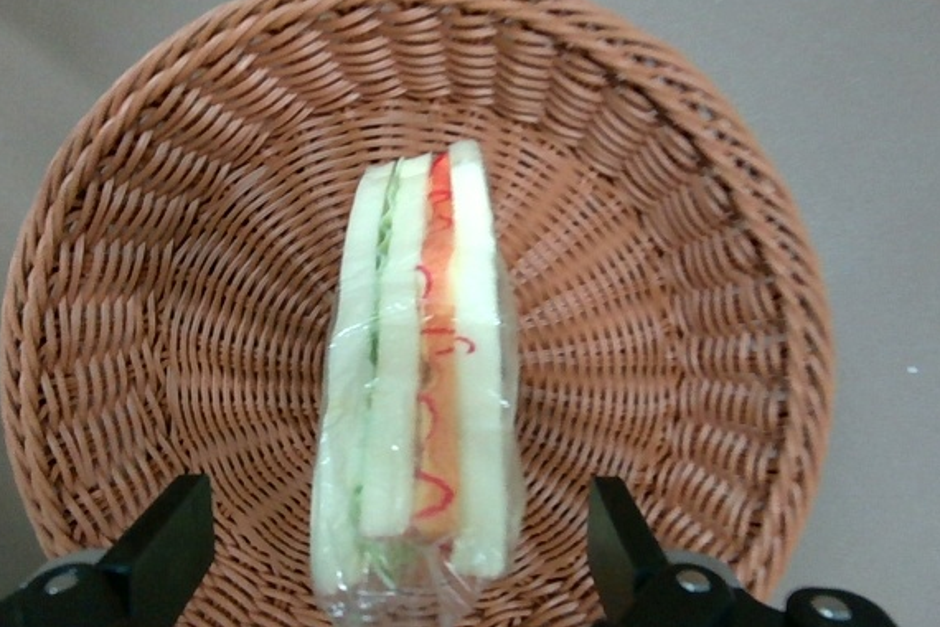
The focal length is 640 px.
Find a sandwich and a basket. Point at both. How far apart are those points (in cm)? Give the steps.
Sandwich: pixel (414, 390), depth ≈ 17.3 cm
Basket: pixel (169, 254), depth ≈ 26.1 cm
Difference across the image ≈ 11.3 cm
Depth difference = 26.1 - 17.3 = 8.8 cm
Total distance = √(difference across the image² + depth difference²) = √(11.3² + 8.8²) = 14.3 cm
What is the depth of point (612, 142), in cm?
23.7
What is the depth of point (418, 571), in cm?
15.2
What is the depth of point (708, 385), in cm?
24.8
